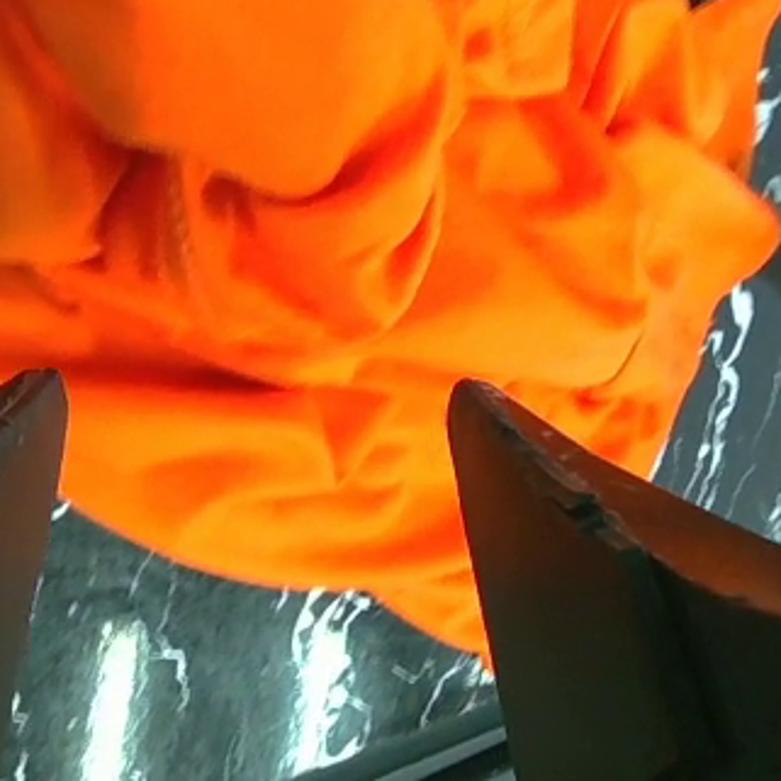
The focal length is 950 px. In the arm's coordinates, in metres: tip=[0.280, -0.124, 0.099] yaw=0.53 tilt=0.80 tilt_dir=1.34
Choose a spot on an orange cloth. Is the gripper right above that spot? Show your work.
Orange cloth: at (242, 86)
Going straight down, the gripper lands at: (86, 294)
Error right in the picture ≈ 0.005 m
Error up in the picture ≈ 0.047 m
Picture right, in the arm's axes = (cos(yaw), sin(yaw)) = (cos(0.53), sin(0.53)) = (0.863, 0.506)
Picture up, in the arm's axes = (-sin(yaw), cos(yaw)) = (-0.506, 0.863)
Move = error right × picture right + error up × picture up = 0.005 × (0.863, 0.506) + 0.047 × (-0.506, 0.863) = (-0.019, 0.043) m
New position = tip + move = (0.280, -0.124) + (-0.019, 0.043) = (0.261, -0.081) m
Length of the move = √((-0.019)² + 0.043²) = 0.047 m
Lined up (within 0.02 m)? 0.047 ≥ 0.02, so no
